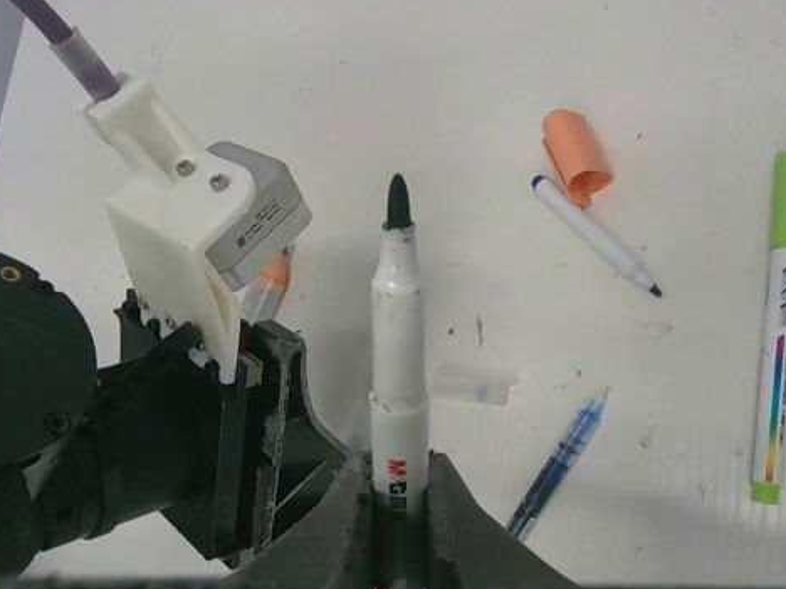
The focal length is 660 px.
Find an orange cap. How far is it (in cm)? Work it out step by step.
Position in the image: (583, 172)
Endpoints: (556, 111), (593, 192)
Span in the image = √((593 − 556)² + (192 − 111)²) = 89 px
True span ≈ 4.1 cm
Depth = focal length × true span / span in the image = 660 × 4.1 / 89 = 30.4 cm
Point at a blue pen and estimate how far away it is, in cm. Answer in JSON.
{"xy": [580, 432], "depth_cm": 28.7}
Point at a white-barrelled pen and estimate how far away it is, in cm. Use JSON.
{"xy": [397, 401], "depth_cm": 10.5}
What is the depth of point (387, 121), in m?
0.39
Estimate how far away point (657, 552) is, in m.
0.27
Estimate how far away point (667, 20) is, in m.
0.30
